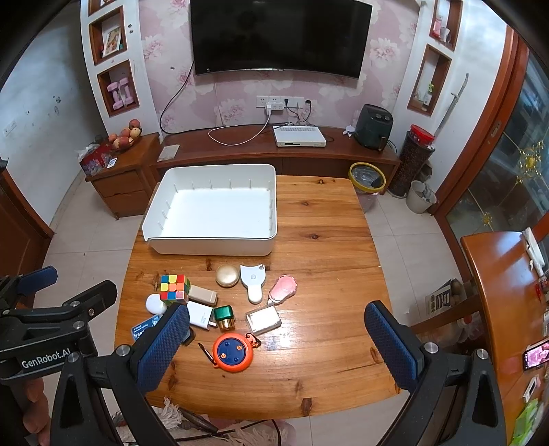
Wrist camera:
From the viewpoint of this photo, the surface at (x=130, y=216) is 52.7 in away.
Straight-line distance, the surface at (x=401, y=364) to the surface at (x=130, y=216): 69.0 in.
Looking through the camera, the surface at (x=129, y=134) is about 39.4 in away.
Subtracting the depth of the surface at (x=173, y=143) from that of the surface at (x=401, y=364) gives -46.6 in.
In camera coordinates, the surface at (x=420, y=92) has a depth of 40.3 in.
